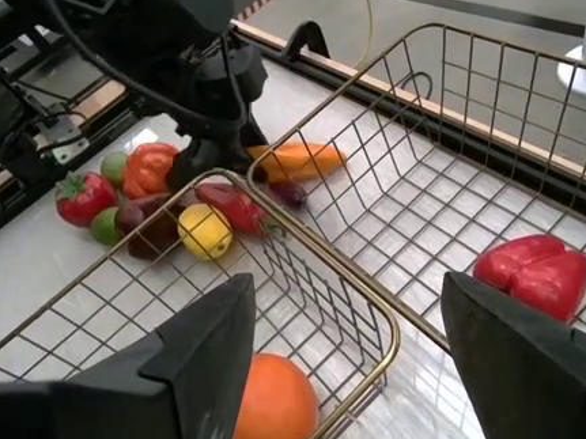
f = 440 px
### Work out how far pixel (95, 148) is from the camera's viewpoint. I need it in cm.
about 69.4 cm

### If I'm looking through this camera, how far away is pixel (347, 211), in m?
about 0.459 m

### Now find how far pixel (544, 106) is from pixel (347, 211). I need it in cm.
about 141.7 cm

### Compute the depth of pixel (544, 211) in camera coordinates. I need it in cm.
about 38.2 cm

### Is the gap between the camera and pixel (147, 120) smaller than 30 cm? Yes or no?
no

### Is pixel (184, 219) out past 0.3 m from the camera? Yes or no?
yes

